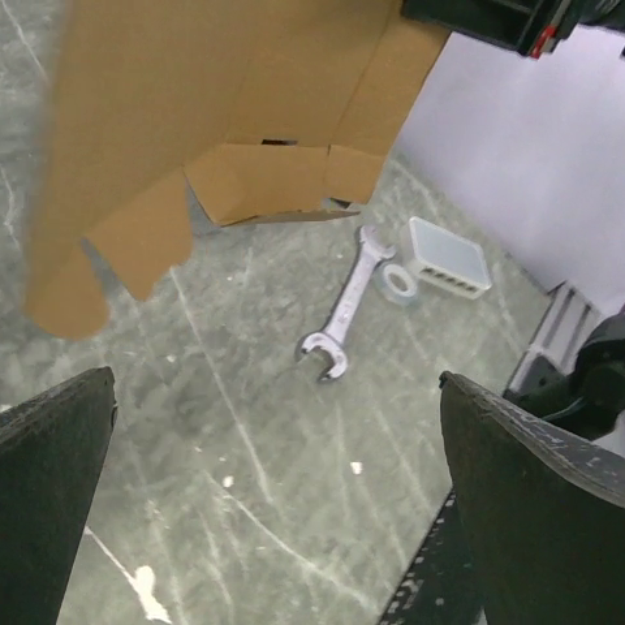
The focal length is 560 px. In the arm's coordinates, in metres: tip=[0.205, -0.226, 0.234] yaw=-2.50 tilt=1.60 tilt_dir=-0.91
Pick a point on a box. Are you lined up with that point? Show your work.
Box: pixel (240, 98)
Where the gripper would land if lowered vertically: (96, 587)
Offset right in the image ≈ -0.007 m, after correcting for the viewing angle (in raw pixels, the point is right of the landing spot)
Offset up in the image ≈ 0.243 m
Image right, in the arm's axes = (cos(yaw), sin(yaw)) = (cos(-2.50), sin(-2.50)) = (-0.801, -0.598)
Image up, in the arm's axes = (-sin(yaw), cos(yaw)) = (0.598, -0.801)
Move = offset right × image right + offset up × image up = -0.007 × (-0.801, -0.598) + 0.243 × (0.598, -0.801) = (0.151, -0.190) m
Target = tip + move = (0.205, -0.226) + (0.151, -0.190) = (0.356, -0.416) m
Distance to move = √(0.151² + (-0.190)²) = 0.243 m
Lined up (within 0.02 m)? 0.243 ≥ 0.02, so no
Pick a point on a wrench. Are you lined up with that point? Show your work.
Wrench: pixel (374, 253)
Where the gripper would land if lowered vertically: (96, 587)
Offset right in the image ≈ 0.197 m
Offset up in the image ≈ 0.345 m
Image right, in the arm's axes = (cos(yaw), sin(yaw)) = (cos(-2.50), sin(-2.50)) = (-0.801, -0.598)
Image up, in the arm's axes = (-sin(yaw), cos(yaw)) = (0.598, -0.801)
Move = offset right × image right + offset up × image up = 0.197 × (-0.801, -0.598) + 0.345 × (0.598, -0.801) = (0.049, -0.394) m
Target = tip + move = (0.205, -0.226) + (0.049, -0.394) = (0.254, -0.620) m
Distance to move = √(0.049² + (-0.394)²) = 0.397 m
Lined up (within 0.02 m)? 0.397 ≥ 0.02, so no
